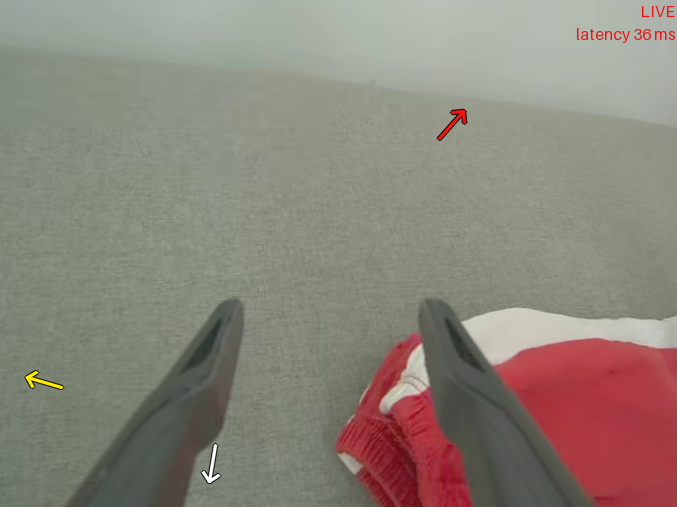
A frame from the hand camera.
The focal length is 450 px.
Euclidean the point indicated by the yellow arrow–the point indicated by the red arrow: 16.0 inches
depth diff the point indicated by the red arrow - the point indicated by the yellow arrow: 9.8 inches
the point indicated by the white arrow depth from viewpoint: 7.5 inches
